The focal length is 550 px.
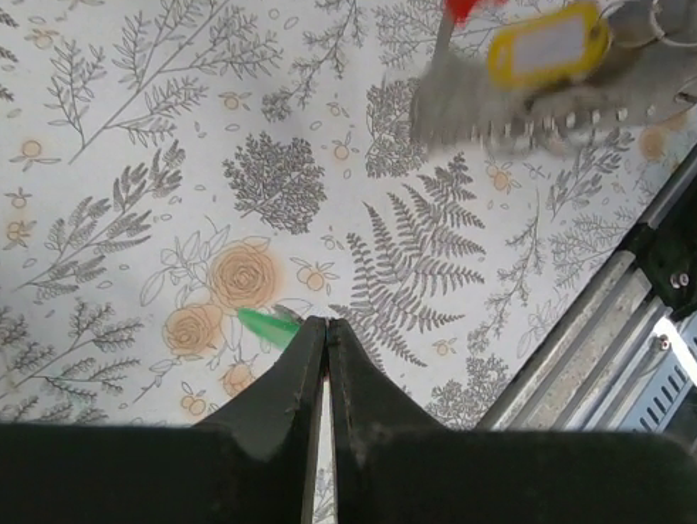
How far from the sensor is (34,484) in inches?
1.26

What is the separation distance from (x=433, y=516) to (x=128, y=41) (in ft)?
1.038

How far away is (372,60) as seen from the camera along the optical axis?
0.351m

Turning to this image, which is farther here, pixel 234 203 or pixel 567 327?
pixel 567 327

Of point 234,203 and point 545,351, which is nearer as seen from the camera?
point 234,203

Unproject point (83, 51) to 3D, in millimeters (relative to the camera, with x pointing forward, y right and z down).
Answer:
(282, -139, -110)

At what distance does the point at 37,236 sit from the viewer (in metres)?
0.270

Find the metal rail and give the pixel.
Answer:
(585, 337)

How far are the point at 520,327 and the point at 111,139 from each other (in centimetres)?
29.0

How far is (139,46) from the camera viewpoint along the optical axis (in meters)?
0.293

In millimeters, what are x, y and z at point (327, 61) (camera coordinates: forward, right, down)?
(339, -13, -123)

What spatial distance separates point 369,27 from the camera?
35.2cm

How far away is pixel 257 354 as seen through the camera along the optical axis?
315 mm

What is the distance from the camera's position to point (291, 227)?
1.069ft

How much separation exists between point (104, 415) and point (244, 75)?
0.202m

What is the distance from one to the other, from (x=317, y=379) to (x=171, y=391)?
0.696 ft

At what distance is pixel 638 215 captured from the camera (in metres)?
0.445

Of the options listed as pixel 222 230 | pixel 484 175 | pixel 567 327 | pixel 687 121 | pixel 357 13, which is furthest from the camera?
pixel 687 121

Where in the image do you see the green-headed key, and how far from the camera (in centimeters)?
(263,325), 31.7 centimeters
